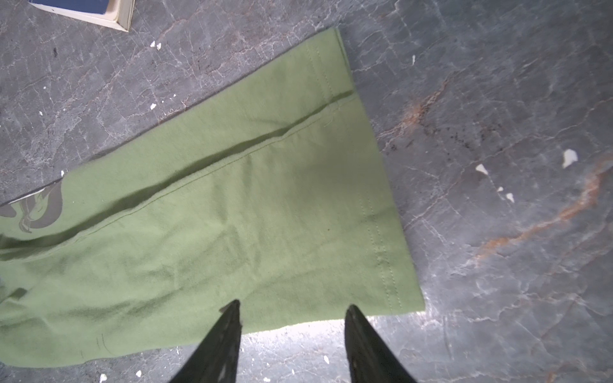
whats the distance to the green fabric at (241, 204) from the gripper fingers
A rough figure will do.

4 inches

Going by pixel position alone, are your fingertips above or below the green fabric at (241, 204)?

below

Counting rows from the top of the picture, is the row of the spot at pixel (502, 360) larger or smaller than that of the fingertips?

larger

